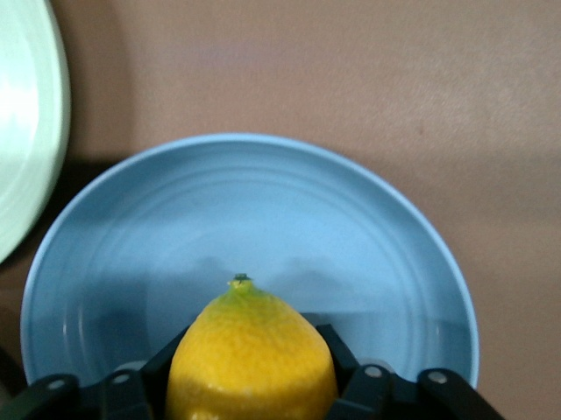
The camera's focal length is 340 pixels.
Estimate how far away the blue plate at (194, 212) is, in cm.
13.8
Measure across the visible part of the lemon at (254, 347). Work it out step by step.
True size ≈ 4.9 cm
Opposite edges: (178, 347), (327, 347)
Apparent size = 327 - 178 = 149 px
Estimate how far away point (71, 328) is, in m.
0.157
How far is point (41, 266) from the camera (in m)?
0.143
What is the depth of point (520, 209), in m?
0.152
